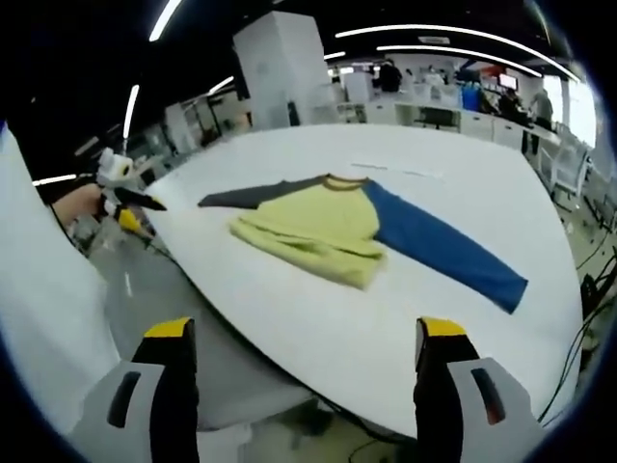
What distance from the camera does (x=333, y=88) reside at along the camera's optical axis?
7.303ft

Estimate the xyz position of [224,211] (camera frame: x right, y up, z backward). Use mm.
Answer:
(-248, 63, -593)

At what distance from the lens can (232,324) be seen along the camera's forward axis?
0.955ft

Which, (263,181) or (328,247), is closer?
(328,247)

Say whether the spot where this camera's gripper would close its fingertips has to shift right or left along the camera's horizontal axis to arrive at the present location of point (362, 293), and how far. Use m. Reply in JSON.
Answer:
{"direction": "right", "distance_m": 0.072}

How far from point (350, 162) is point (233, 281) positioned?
524 mm

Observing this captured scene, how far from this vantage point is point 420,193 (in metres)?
0.439

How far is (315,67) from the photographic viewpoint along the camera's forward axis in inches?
98.96

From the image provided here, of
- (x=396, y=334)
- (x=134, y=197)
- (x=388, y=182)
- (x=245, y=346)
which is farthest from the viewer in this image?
(x=388, y=182)

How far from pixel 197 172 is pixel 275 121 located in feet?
7.705

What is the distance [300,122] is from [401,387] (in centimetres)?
315.5

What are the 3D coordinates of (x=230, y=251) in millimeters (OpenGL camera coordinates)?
(-165, -42, -435)

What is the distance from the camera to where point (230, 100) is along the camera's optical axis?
15.707 feet

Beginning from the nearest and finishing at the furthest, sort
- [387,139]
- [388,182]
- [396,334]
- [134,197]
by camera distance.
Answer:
[396,334], [134,197], [388,182], [387,139]

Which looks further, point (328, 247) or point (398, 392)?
point (328, 247)

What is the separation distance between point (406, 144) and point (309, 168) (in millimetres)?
422

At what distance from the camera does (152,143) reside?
13.358ft

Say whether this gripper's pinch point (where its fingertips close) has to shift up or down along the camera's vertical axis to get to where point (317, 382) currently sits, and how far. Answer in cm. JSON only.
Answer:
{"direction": "down", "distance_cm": 12.6}

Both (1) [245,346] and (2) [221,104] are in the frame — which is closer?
(1) [245,346]

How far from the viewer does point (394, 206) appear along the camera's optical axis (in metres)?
0.416

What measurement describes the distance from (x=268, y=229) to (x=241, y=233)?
0.072m

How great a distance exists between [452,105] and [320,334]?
2574 millimetres

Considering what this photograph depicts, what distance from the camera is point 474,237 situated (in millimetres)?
293

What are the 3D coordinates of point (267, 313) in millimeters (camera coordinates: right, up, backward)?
(-58, -125, -296)

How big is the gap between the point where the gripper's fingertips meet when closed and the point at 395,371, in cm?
15.7

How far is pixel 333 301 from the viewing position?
11.32 inches

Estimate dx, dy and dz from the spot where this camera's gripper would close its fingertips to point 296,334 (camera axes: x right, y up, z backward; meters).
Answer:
(-0.023, -0.086, -0.131)
